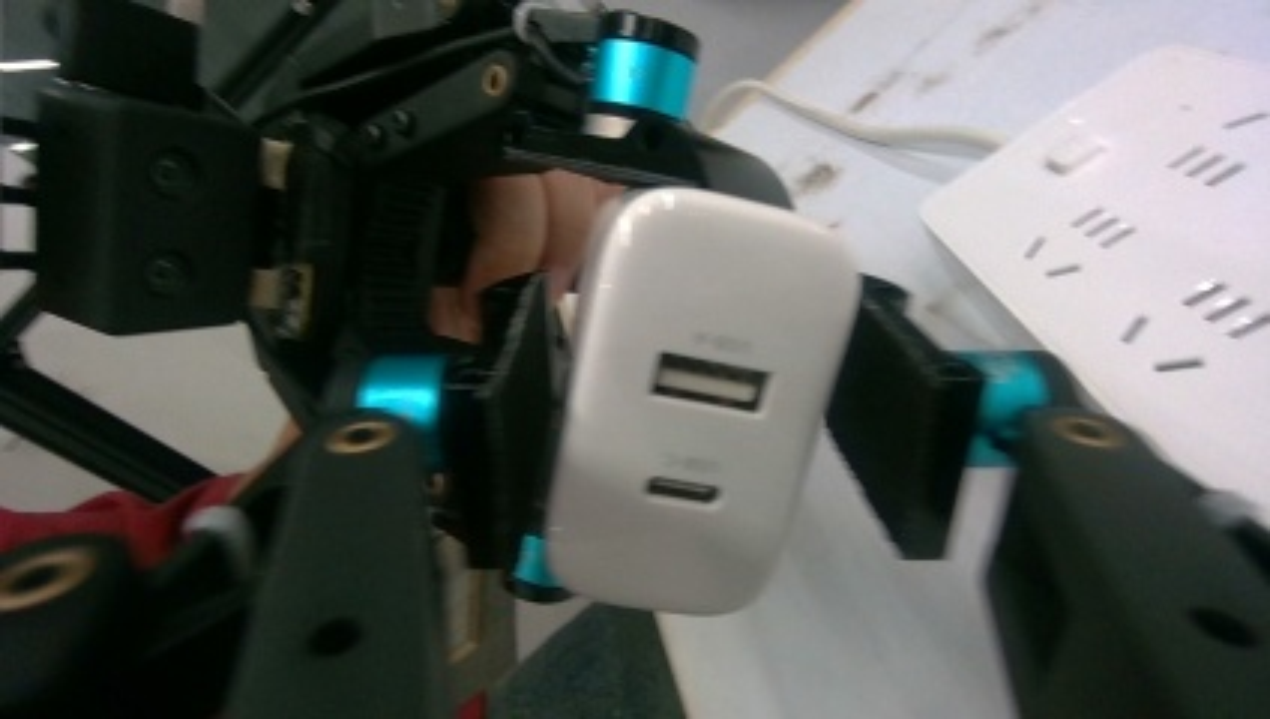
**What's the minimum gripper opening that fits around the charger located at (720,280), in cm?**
3.4 centimeters wide.

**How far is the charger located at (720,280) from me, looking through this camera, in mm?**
The depth is 83 millimeters.

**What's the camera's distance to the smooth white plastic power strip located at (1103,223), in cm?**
Approximately 17.0 centimeters.

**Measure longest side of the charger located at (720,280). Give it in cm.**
Maybe 5.7 centimeters.

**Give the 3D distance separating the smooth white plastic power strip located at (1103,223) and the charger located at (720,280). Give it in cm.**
That's roughly 14.5 centimeters.

